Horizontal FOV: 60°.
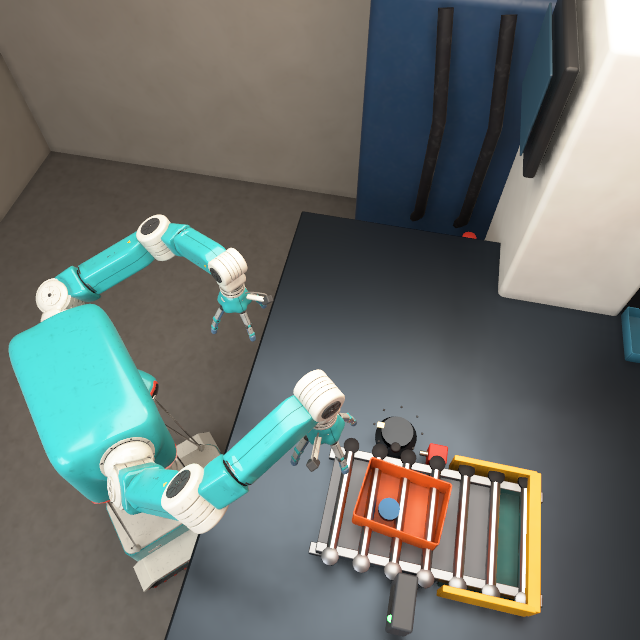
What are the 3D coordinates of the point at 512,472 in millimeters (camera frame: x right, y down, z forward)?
(516, 408, 1495)

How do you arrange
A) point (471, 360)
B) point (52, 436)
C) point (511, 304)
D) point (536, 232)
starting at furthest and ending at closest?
1. point (511, 304)
2. point (471, 360)
3. point (536, 232)
4. point (52, 436)

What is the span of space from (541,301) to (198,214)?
2088mm

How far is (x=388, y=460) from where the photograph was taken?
1.545 metres

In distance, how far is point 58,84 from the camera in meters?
3.107

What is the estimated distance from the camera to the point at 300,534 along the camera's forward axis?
1.492m

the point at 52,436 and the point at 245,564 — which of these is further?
the point at 245,564

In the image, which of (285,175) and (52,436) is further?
(285,175)

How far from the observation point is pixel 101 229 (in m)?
3.209

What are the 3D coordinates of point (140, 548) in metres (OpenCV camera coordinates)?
(-0.658, 0.837, 2.045)

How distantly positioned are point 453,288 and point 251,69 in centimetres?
161.8

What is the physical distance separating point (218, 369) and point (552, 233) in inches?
66.02

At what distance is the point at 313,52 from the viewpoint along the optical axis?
2618 mm

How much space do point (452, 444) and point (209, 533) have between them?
72.5 cm

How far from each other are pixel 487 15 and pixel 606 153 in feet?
2.371

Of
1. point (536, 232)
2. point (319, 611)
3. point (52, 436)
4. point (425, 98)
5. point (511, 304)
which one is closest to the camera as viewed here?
point (52, 436)

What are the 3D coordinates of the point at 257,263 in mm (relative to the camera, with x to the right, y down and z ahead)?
(-344, -311, 3072)

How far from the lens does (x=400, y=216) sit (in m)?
2.611

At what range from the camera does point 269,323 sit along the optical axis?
185.4 centimetres

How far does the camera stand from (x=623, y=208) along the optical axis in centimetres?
149.3

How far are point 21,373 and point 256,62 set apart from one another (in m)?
2.019

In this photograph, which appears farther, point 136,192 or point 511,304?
point 136,192

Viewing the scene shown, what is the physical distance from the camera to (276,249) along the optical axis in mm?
3126
